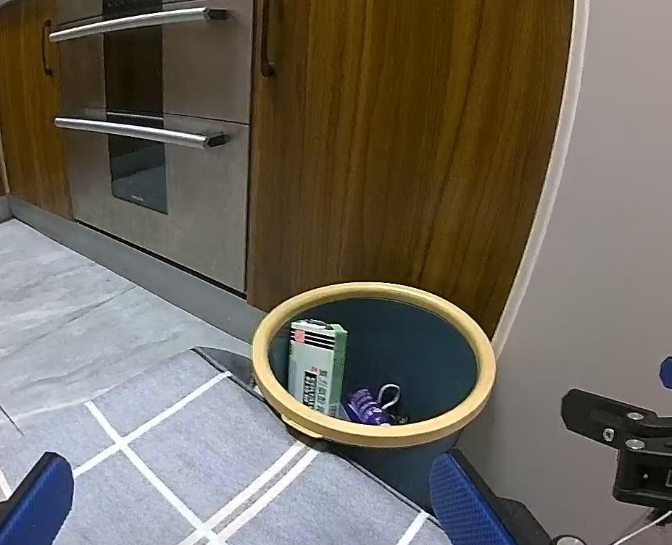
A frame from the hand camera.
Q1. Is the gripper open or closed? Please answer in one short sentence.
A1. The gripper is open.

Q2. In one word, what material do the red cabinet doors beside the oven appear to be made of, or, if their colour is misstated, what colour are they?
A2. Brown

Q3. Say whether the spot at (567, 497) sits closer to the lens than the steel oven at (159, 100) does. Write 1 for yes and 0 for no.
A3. 1

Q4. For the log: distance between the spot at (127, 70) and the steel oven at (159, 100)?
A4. 110 millimeters

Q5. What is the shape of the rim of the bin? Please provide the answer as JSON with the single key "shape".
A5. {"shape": "round"}

